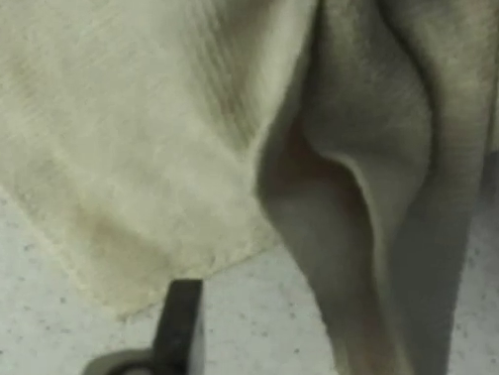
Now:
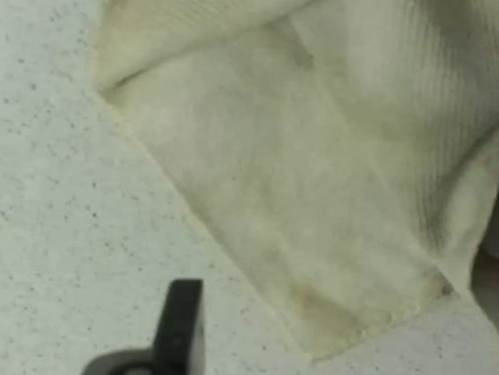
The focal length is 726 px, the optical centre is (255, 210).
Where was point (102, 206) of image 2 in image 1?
out of view
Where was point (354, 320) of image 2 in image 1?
[166, 262]
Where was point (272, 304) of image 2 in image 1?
[53, 236]
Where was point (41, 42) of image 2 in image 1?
out of view
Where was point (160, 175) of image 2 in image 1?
out of view
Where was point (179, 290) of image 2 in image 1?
on the gripper
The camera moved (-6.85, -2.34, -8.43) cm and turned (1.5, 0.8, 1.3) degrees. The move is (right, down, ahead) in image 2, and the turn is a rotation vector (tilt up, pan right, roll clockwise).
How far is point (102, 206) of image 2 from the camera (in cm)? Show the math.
Same point in image 1: out of view, so can't triangulate
Depth by eye: about 29.4 cm
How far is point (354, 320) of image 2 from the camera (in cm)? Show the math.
Same point in image 1: (166, 262)
Lens distortion: small
Without the rotation = (166, 262) rotated by (-1.5, -0.8, -1.3) degrees = (157, 283)
Disparity in x = 157 - 354 = -197 px
Pixels from centre = 157 - 255 = -98 px
Depth = (focal length * move right - pixels from centre * move ahead) / disparity = (726 * (-6.85) - (-98) * (-8.43)) / (-197) = (-4973.1 - 826.14) / (-197) = -5799.24 / (-197) = 29.4 cm
